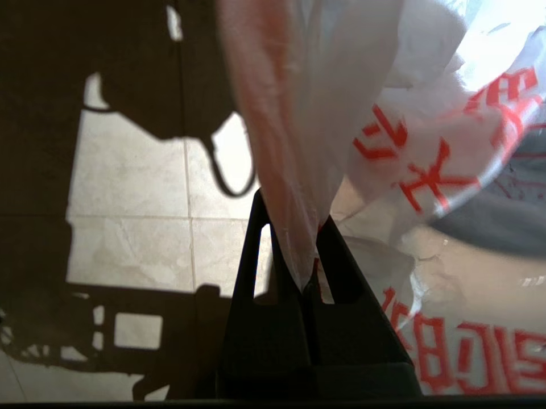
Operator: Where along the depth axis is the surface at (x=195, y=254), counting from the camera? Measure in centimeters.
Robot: Approx. 48.7 cm.
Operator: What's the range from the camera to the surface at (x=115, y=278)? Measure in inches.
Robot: Approx. 19.6 in.
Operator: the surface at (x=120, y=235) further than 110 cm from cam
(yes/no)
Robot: No.
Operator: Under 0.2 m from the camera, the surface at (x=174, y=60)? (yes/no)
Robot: No.
